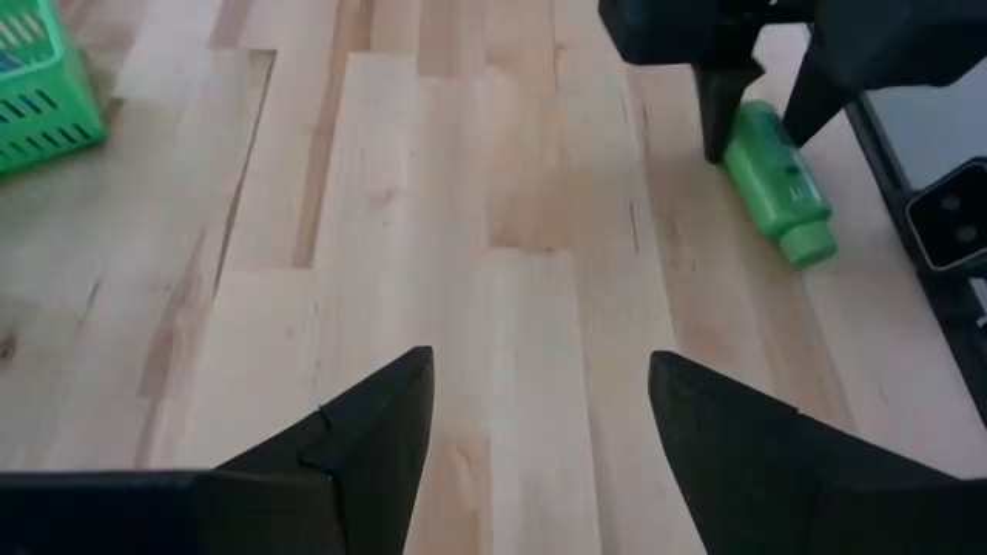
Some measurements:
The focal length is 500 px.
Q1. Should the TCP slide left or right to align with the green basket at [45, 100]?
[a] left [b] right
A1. [a] left

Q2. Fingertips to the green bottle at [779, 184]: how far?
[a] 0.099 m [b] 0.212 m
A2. [b] 0.212 m

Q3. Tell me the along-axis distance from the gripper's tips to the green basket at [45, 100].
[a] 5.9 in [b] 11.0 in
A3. [a] 5.9 in

